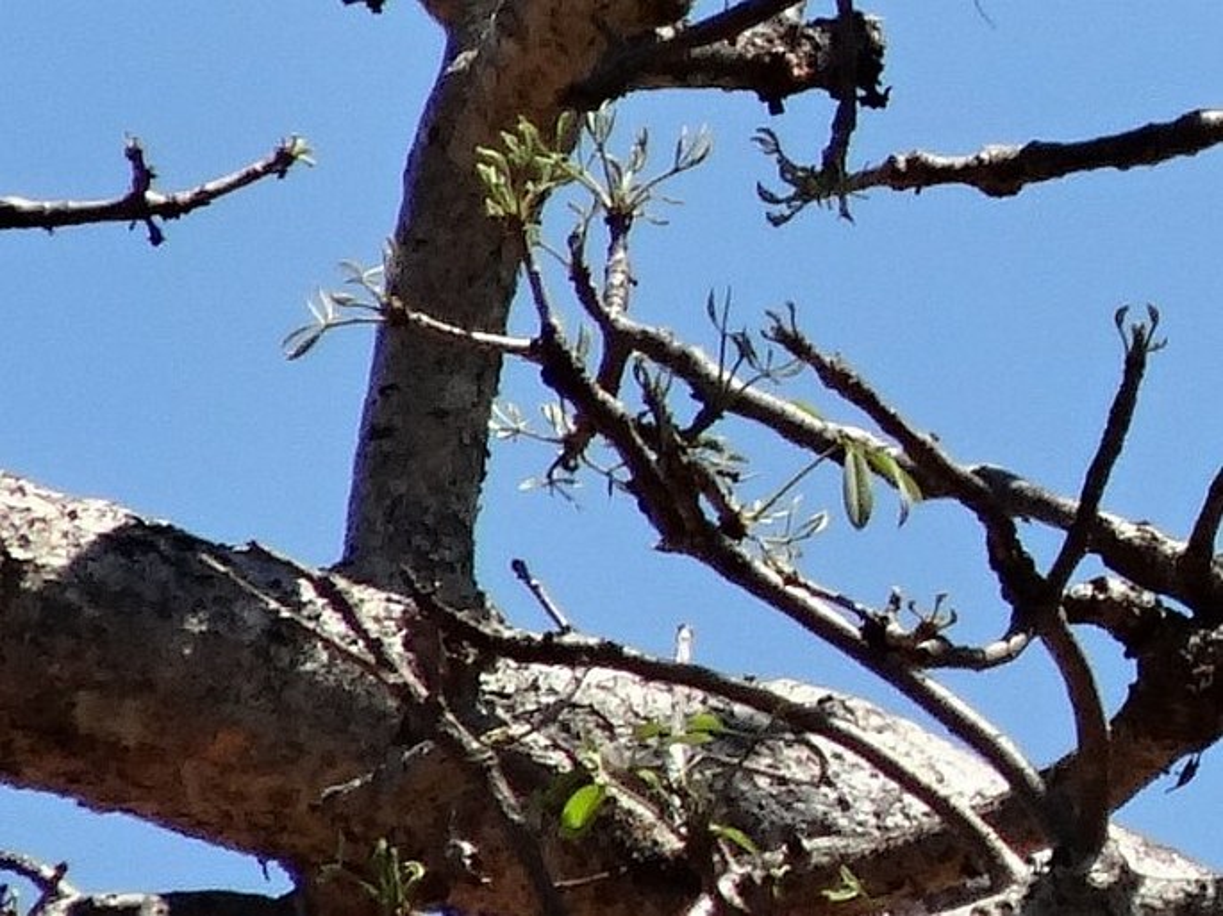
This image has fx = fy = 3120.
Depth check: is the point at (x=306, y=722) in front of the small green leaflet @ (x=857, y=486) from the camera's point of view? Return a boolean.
False

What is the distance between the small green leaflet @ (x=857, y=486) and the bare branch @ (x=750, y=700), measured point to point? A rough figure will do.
Approx. 13 cm.

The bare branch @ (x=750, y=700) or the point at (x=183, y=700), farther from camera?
The point at (x=183, y=700).

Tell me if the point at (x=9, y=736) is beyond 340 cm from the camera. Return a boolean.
False

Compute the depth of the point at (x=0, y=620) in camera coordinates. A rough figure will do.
Approx. 201 cm.

